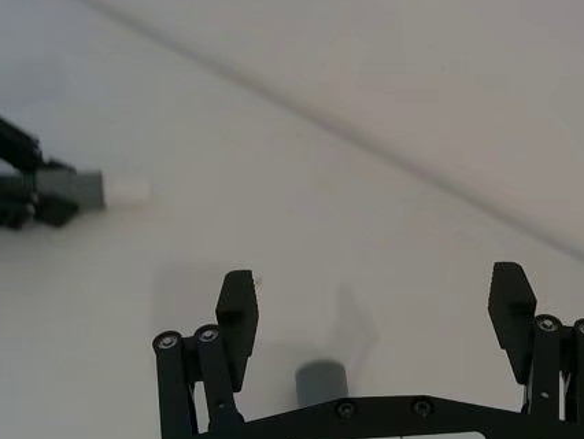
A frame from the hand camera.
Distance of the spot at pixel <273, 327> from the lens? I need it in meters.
0.381 meters
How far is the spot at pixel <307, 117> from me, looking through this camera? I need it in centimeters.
51.4 centimeters
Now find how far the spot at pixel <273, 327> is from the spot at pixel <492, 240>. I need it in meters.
0.204 meters
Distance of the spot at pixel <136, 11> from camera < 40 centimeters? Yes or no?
no
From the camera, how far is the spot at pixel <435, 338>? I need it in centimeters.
38.5 centimeters
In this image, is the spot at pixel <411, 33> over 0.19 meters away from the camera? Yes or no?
yes
